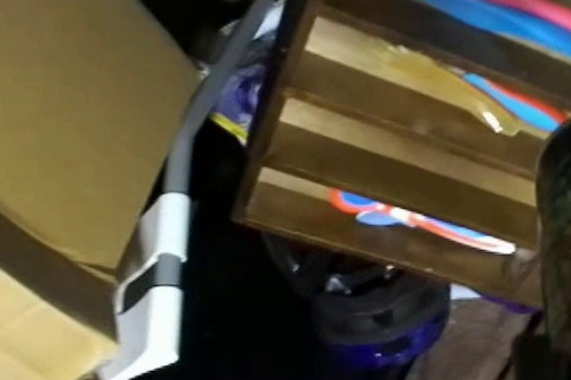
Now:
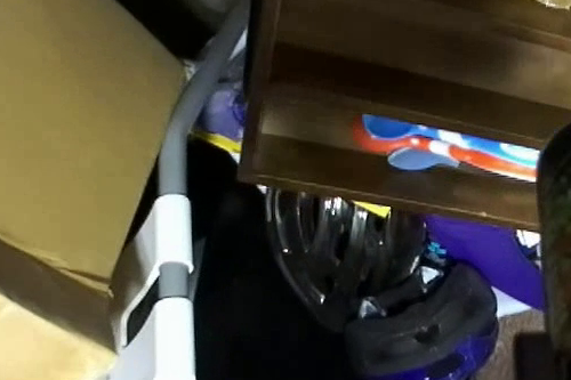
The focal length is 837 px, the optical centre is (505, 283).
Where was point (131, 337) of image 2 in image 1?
[127, 307]
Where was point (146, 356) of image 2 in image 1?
[140, 333]
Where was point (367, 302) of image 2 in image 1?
[334, 279]
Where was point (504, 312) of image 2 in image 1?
[458, 297]
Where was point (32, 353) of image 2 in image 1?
[53, 339]
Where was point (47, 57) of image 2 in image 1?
[86, 71]
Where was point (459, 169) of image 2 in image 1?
[414, 229]
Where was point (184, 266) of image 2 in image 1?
[178, 258]
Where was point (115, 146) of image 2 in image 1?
[134, 152]
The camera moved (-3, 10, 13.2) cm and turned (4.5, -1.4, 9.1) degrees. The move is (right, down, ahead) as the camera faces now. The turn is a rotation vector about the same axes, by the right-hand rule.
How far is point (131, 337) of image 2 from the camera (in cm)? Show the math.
Same point in image 1: (127, 307)
Lens distortion: small
Corrected for the turn = (127, 307) rotated by (-4.5, 1.4, -9.1) degrees = (162, 430)
Shift in y = 430 - 337 = 93 px
Pixels from centre = 430 - 283 = 147 px
Depth = (focal length · move down - pixels from centre · move ahead) / shift = (837 · 10 - 147 · 13.2) / 93 = (8370 - 1940.4) / 93 = 6429.6 / 93 = 69.1 cm
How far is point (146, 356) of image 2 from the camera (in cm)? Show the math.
Same point in image 1: (140, 333)
Lens distortion: small
Corrected for the turn = (140, 333) rotated by (-4.5, 1.4, -9.1) degrees = (178, 454)
Shift in y = 454 - 356 = 98 px
Pixels from centre = 454 - 283 = 171 px
Depth = (focal length · move down - pixels from centre · move ahead) / shift = (837 · 10 - 171 · 13.2) / 98 = (8370 - 2257.2) / 98 = 6112.8 / 98 = 62.4 cm
